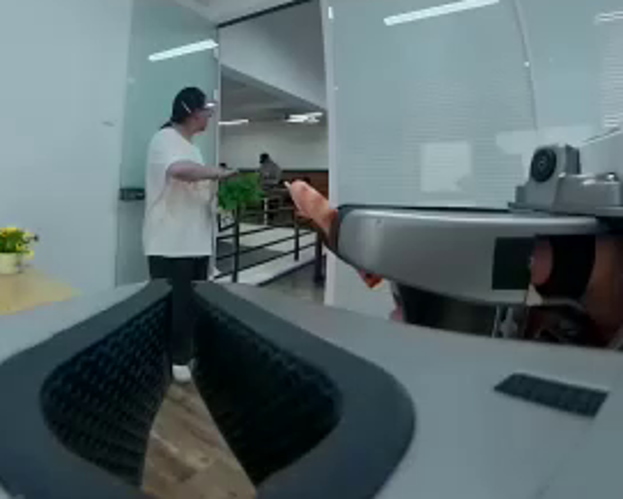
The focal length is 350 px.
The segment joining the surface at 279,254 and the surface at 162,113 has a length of 2.50 m.
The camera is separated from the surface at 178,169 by 1.55 m.
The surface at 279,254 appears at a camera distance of 4.20 m.
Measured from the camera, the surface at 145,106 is 1.80 m away.
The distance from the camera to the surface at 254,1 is 2.08 m.
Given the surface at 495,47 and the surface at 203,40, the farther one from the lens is the surface at 203,40.
